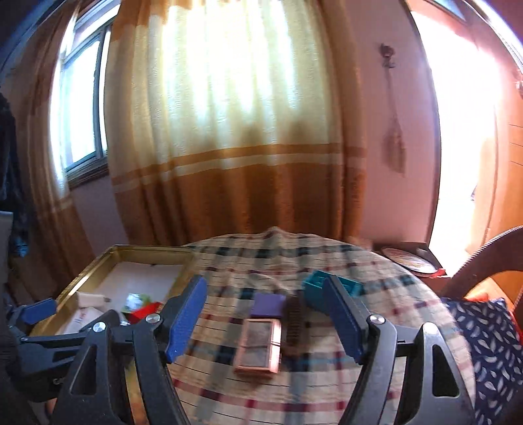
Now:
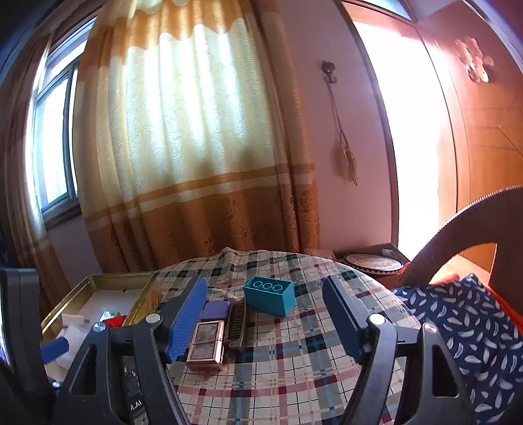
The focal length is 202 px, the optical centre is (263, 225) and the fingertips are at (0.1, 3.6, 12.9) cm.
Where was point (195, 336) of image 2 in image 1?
[245, 336]
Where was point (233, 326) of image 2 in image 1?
[291, 327]
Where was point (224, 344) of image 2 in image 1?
[282, 349]
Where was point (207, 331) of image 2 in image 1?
[259, 331]
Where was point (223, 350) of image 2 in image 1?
[281, 357]
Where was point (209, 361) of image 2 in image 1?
[264, 370]
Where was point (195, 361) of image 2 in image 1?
[248, 369]
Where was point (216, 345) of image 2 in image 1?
[271, 350]
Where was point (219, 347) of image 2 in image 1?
[276, 353]
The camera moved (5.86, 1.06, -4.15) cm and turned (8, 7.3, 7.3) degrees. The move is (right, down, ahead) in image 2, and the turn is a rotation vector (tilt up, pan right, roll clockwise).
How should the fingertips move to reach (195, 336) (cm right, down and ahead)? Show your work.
Match in image 1: (245, 336)
Lens distortion: too large to triangulate
Estimated depth ≈ 21.4 cm
Right of the camera ≈ -8.6 cm
Down from the camera ≈ 13.9 cm
From the fingertips = (right, down, depth) − fingertips = (-8.6, 13.9, 21.4) − (0.1, 3.6, 12.9) = (-8.7, 10.3, 8.5) cm
Is that point where the fingertips would close? no
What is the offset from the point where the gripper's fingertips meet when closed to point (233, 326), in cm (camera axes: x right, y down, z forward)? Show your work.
Match in image 1: (291, 327)
Lens distortion: too large to triangulate
Estimated depth ≈ 23.2 cm
Right of the camera ≈ -3.8 cm
Down from the camera ≈ 12.9 cm
From the fingertips = (right, down, depth) − fingertips = (-3.8, 12.9, 23.2) − (0.1, 3.6, 12.9) = (-3.9, 9.3, 10.3) cm
Is that point where the fingertips would close? no
